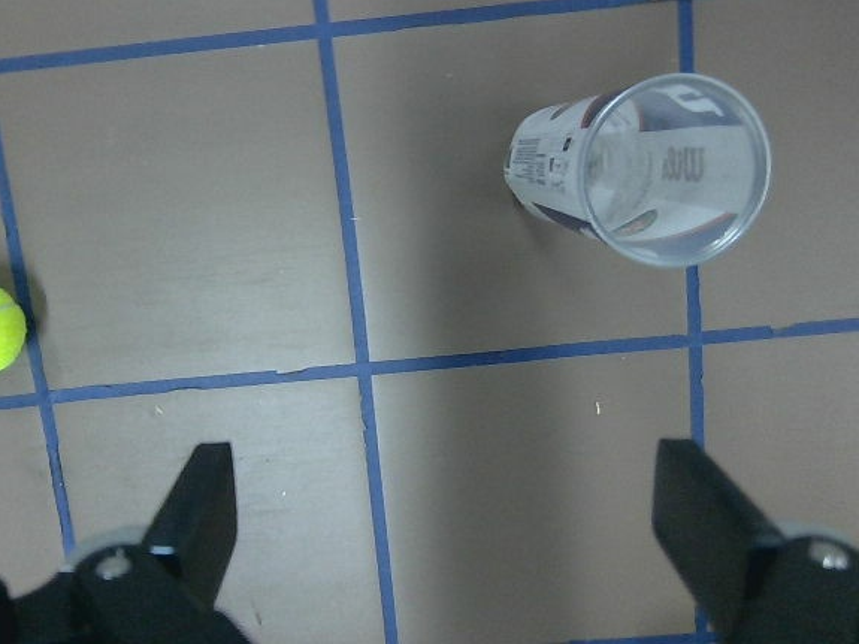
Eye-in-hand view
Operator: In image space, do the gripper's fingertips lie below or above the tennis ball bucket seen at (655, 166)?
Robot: The gripper's fingertips appear below the tennis ball bucket seen at (655, 166) in the image.
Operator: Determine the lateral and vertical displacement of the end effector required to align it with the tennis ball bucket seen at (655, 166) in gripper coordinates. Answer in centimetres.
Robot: You'd move 12.0 centimetres right and 5.5 centimetres up.
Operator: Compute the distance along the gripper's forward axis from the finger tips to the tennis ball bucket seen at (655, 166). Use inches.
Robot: Approximately 8.9 inches.
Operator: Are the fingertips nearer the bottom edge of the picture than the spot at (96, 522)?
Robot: No.
